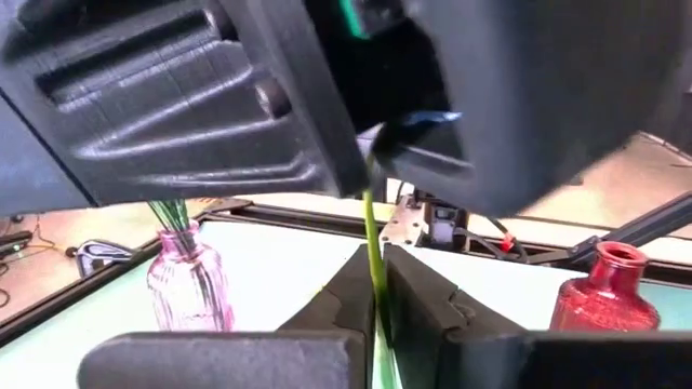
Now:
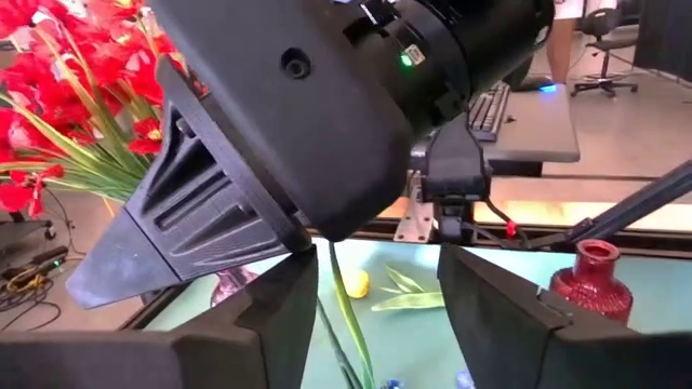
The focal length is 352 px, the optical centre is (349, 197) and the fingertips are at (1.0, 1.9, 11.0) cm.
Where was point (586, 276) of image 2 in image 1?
[607, 282]
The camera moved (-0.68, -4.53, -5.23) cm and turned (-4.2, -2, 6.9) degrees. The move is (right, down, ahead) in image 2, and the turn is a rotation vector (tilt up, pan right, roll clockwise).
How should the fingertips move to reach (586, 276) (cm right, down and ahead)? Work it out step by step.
Same point in image 1: (607, 282)
Lens distortion: small
Without the rotation = (607, 282) rotated by (4.2, 2, -6.9) degrees = (630, 224)
Parallax in y = 224 - 276 = -52 px
Pixels from centre = 224 - 197 = 27 px
Depth = (focal length * move down - pixels from centre * move ahead) / parallax = (352 * (-4.53) - 27 * (-5.23)) / (-52) = (-1594.56 - (-141.21)) / (-52) = -1453.35 / (-52) = 27.9 cm
Right of the camera ~ 19.1 cm
Down from the camera ~ 6.3 cm
Offset = (right, down, depth) - fingertips = (19.1, 6.3, 27.9) - (1.0, 1.9, 11.0) = (18.1, 4.4, 16.9) cm
If I closed now, would that point be between the fingertips? no
